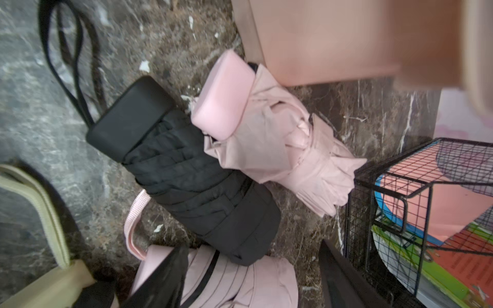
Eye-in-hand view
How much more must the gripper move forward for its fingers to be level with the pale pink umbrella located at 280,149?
3.6 cm

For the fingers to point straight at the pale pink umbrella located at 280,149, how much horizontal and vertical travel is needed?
right by 1.7 cm and up by 4.2 cm

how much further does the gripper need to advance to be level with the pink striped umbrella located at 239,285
2.7 cm

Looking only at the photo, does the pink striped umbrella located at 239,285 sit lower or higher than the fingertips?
lower

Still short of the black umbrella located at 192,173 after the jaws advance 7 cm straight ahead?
no

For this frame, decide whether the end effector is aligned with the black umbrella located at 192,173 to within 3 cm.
no

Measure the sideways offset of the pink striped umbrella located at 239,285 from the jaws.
left by 0.9 cm

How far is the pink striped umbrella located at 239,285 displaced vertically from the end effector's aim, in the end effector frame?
down by 7.7 cm

